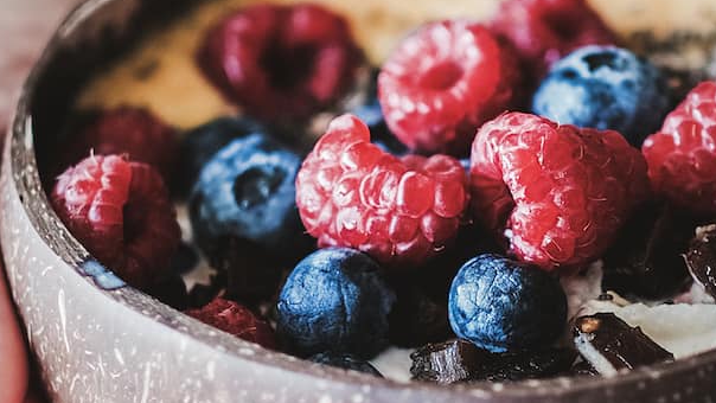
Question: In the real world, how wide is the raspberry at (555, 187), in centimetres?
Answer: 1.9 centimetres

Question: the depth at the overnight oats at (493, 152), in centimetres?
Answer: 33.4 centimetres

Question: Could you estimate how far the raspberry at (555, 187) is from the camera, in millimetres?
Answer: 327 millimetres

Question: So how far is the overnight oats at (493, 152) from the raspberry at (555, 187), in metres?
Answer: 0.012 metres

